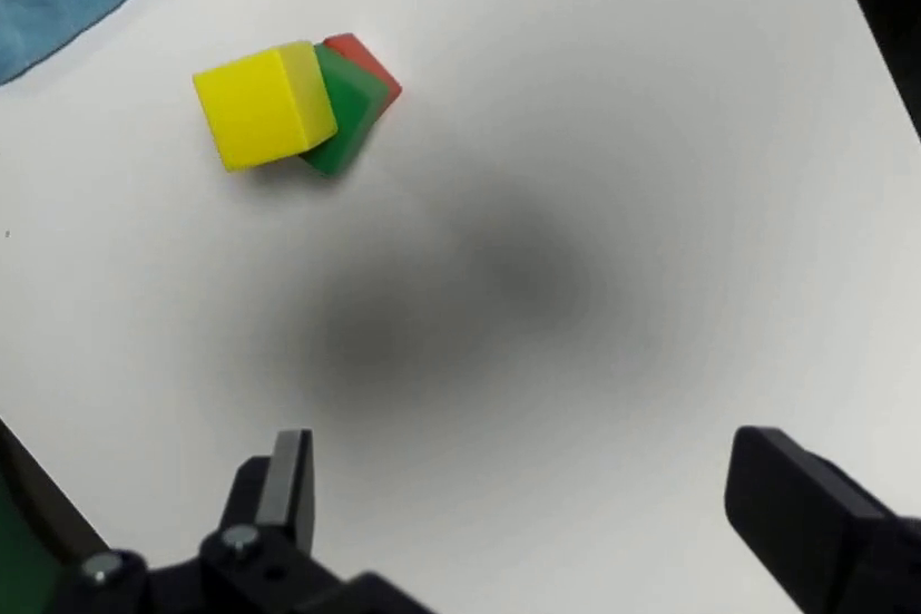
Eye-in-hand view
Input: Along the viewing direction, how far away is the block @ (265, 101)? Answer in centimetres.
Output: 36.8 cm
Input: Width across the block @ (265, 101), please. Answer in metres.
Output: 0.061 m
